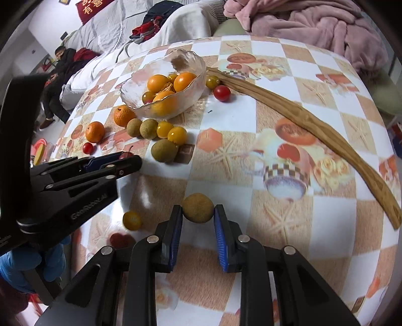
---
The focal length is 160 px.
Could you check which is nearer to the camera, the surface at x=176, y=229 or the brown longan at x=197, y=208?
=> The surface at x=176, y=229
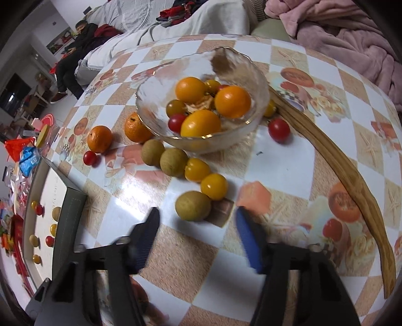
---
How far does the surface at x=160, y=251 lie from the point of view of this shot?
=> 5.0 inches
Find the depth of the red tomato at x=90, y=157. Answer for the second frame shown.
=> 6.9 inches
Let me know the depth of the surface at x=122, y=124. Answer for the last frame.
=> 7.8 inches
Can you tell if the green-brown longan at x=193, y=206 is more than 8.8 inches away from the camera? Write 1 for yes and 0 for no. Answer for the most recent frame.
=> 0
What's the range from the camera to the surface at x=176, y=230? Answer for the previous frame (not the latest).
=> 3.5 inches
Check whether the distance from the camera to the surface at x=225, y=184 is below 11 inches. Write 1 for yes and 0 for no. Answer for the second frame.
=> 1
